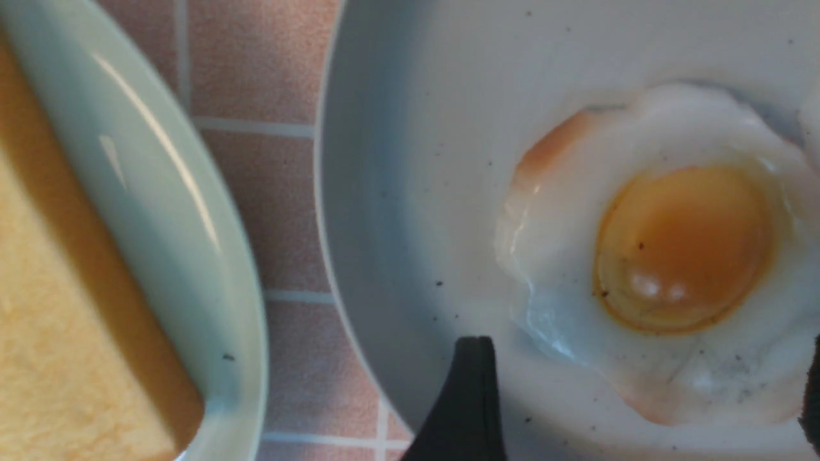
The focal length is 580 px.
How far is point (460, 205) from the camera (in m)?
0.135
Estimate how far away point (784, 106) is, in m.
0.127
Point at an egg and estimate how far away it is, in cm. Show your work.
Pixel: (658, 223)
Endpoints: (657, 86), (657, 423)
Span in the image = 423 - 86 = 337 px
Physical span: about 8.1 cm
Distance = focal length * physical span / span in the image = 580 * 8.1 / 337 = 13.9 cm
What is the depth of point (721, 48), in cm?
12.5
